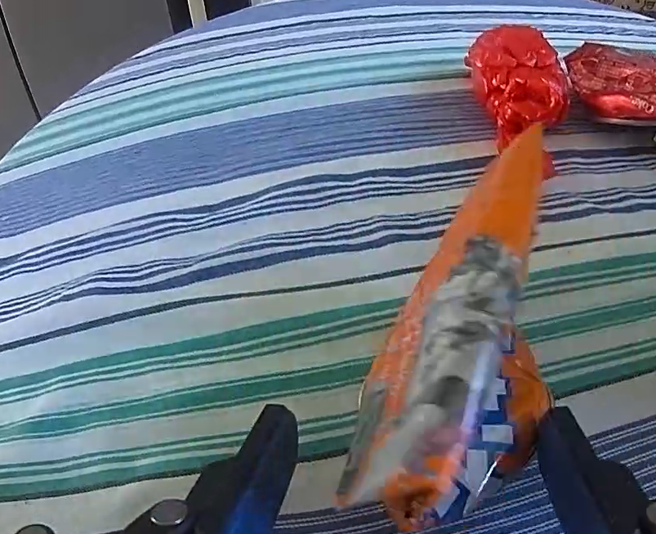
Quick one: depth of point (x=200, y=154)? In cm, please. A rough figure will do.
I'd say 26 cm.
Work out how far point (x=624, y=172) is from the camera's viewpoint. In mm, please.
The camera is 213 mm from point (x=624, y=172).
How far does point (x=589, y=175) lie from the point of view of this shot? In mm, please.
I'd estimate 213 mm.
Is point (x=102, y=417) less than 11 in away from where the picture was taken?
yes
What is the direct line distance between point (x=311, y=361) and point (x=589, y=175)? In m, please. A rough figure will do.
Looks like 0.16 m.
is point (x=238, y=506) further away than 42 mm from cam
yes
